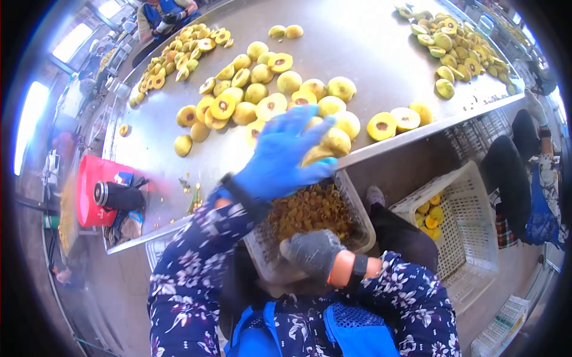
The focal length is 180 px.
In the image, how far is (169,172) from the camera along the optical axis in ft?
1.528

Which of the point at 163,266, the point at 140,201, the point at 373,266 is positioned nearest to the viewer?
the point at 163,266

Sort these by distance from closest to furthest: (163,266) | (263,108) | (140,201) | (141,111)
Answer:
(163,266) < (263,108) < (140,201) < (141,111)

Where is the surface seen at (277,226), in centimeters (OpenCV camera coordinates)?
(-6.9, 17.4, 73.2)

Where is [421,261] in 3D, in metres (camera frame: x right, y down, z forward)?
(0.228, 0.141, 0.249)

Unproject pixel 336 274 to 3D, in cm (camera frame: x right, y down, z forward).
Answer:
(6.5, 14.2, 25.5)

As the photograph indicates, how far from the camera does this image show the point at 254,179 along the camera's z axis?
0.229 meters

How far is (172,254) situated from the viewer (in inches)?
7.53

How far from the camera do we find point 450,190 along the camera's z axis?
0.611 m

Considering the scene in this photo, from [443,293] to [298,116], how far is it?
37.0 cm

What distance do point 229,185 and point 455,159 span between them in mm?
984

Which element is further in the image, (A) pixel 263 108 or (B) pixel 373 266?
(A) pixel 263 108

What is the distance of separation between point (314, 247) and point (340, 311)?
11.7cm

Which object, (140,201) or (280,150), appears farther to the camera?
(140,201)

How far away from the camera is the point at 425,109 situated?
0.325 metres

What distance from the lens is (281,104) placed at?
15.18 inches

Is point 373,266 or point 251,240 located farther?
point 251,240

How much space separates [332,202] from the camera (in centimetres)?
71.3

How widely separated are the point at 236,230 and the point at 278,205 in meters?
0.542

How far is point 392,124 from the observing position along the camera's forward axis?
12.65 inches

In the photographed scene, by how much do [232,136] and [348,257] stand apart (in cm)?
38.3

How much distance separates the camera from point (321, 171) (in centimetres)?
24.7

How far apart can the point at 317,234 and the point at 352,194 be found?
218 mm
